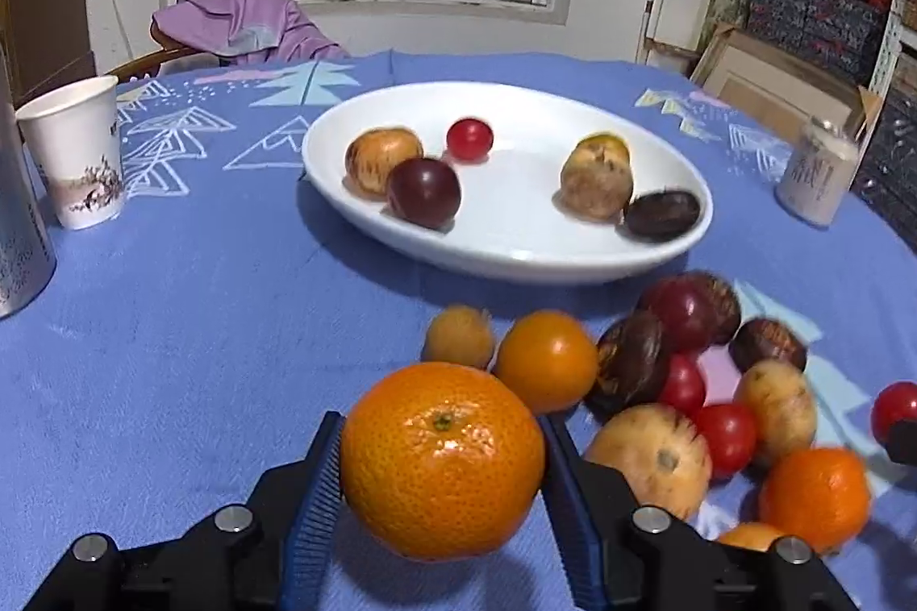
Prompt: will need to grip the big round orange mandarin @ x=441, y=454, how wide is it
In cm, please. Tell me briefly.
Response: The physical width of the big round orange mandarin @ x=441, y=454 comes out to 4.4 centimetres.

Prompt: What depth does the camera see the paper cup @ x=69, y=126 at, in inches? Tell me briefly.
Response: The paper cup @ x=69, y=126 lies at roughly 8.4 inches from the camera.

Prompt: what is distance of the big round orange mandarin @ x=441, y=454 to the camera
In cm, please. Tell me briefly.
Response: From the lens, the big round orange mandarin @ x=441, y=454 is about 9.4 centimetres away.

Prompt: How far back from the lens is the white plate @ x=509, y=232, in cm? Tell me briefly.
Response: Seen from the camera, the white plate @ x=509, y=232 lies at a depth of 26.9 centimetres.

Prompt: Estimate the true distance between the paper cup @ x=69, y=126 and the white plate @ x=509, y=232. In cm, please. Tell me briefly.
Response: The distance of the paper cup @ x=69, y=126 from the white plate @ x=509, y=232 is about 26.4 centimetres.

